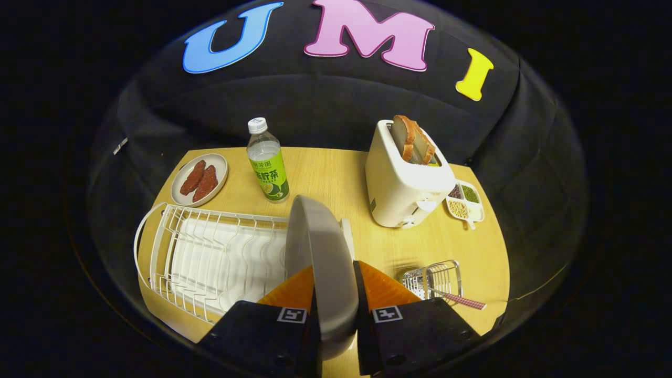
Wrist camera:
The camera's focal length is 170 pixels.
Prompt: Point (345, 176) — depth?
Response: From the viewpoint of this photo, point (345, 176) is 17.4 inches away.

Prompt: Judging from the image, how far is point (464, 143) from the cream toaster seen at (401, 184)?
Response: Measured in 3D, the distance from point (464, 143) to the cream toaster seen at (401, 184) is 24.2 inches.

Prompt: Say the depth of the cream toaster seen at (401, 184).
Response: From where the picture was taken, the cream toaster seen at (401, 184) is about 9.8 inches away.

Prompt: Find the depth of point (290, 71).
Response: The camera sees point (290, 71) at a depth of 12.7 inches.

